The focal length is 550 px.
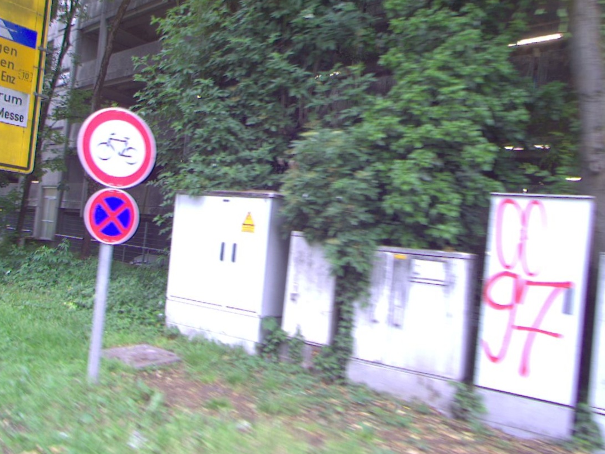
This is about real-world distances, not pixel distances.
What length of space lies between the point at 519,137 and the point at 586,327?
1.87m

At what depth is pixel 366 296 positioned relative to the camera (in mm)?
5371

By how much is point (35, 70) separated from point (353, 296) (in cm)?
857

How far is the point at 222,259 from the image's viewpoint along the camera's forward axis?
6453 mm

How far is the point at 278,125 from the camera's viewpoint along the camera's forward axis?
22.6 feet

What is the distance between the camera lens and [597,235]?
493cm

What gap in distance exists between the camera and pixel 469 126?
5004 millimetres

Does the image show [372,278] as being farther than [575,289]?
Yes

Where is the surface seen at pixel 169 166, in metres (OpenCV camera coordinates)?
(-1.99, -0.86, 8.26)

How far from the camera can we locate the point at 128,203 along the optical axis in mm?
4336

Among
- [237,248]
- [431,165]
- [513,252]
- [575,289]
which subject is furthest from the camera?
[237,248]

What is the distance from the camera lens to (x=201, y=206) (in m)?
6.68

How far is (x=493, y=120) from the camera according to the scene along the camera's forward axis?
5.33 metres

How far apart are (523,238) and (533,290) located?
0.43 m

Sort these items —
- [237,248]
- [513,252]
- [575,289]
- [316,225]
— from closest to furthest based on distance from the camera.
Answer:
[575,289], [513,252], [316,225], [237,248]

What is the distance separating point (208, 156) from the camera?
301 inches

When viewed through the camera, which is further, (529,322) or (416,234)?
(416,234)

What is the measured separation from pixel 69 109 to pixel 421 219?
20.6m

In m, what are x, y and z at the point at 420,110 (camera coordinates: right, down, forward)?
(1.12, -1.06, 5.21)

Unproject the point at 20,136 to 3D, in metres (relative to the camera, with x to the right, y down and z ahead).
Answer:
(-6.36, -1.96, 12.46)

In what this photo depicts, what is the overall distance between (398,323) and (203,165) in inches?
127

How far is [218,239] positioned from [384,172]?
222cm

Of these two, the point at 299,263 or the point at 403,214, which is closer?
the point at 403,214
